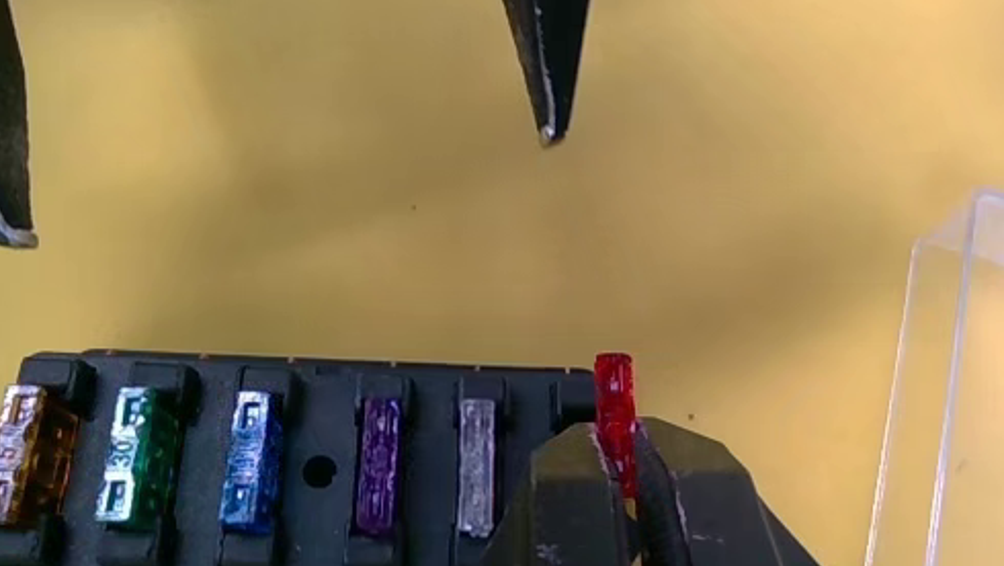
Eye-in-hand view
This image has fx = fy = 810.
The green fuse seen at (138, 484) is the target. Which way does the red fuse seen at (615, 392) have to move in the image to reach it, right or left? Left
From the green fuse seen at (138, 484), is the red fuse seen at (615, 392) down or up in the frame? Up
